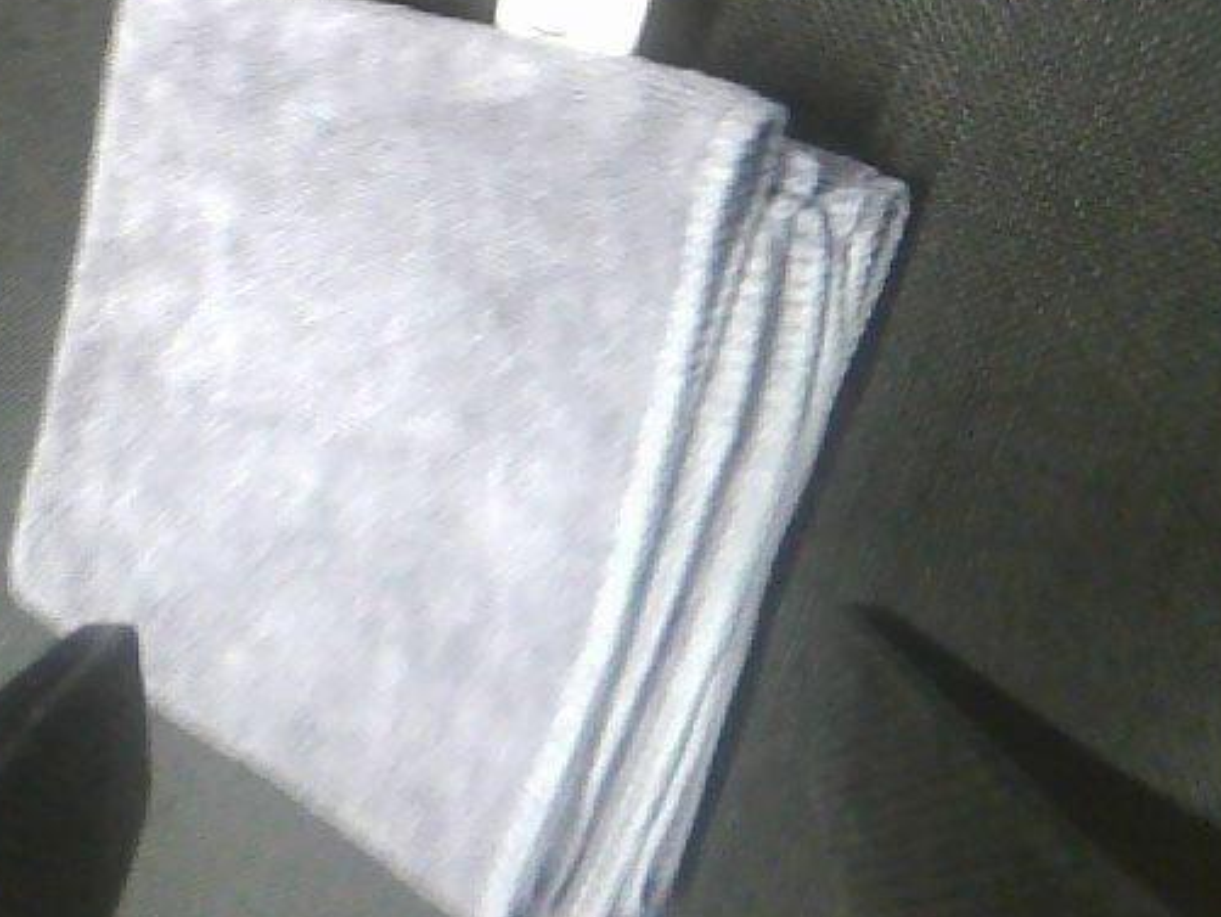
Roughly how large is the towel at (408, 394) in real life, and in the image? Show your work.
Actual size ~ 15.6 cm
Endpoints: (273, 779), (534, 40)
Size in the image = sqrt((534 - 273)**2 + (779 - 40)**2) = 784 px
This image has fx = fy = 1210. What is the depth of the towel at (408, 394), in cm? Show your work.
Distance from the camera = focal length * actual size / size in the image = 1210 * 15.6 / 784 = 24.1 cm
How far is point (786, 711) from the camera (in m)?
0.219
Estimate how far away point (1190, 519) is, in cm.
18.5
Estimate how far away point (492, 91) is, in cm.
21.7
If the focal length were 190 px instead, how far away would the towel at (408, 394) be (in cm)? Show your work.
Distance from the camera = focal length * actual size / size in the image = 190 * 15.6 / 784 = 3.8 cm
